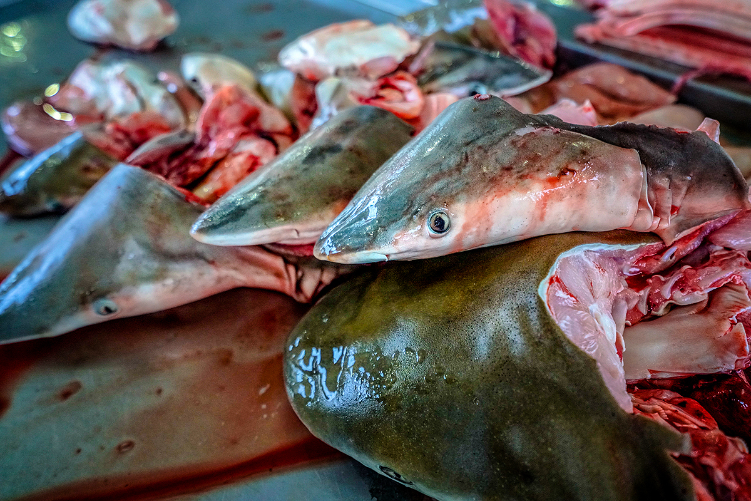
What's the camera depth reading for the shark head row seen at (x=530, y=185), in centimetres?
31.4
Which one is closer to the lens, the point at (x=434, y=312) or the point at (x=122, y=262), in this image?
point at (x=434, y=312)
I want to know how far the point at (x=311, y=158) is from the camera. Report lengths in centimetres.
39.9
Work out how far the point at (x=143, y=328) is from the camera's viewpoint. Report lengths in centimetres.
45.0
